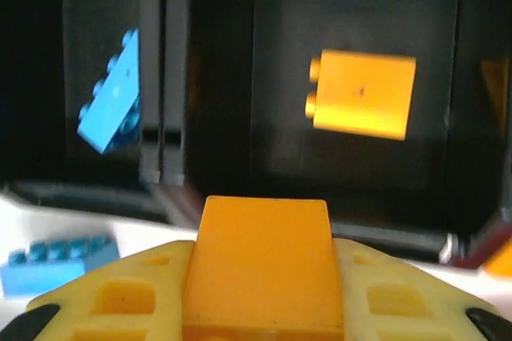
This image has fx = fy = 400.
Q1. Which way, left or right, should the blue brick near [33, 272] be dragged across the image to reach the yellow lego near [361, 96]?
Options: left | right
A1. right

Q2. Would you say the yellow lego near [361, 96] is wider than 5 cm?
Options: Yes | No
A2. No

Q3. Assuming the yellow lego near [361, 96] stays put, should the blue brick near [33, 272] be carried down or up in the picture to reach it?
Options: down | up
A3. up

